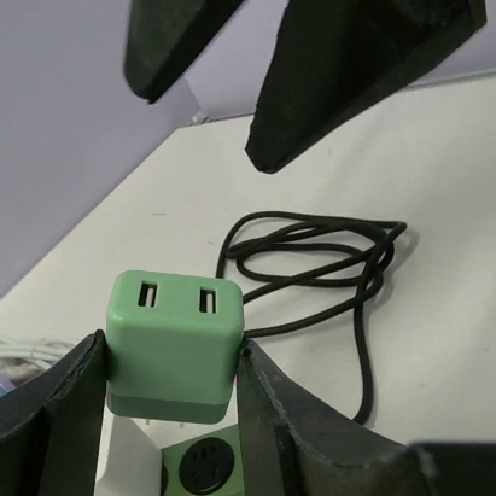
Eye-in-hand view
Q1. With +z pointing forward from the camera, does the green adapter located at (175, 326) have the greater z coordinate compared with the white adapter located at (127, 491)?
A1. No

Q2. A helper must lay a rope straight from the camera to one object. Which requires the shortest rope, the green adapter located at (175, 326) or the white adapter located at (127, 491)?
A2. The green adapter

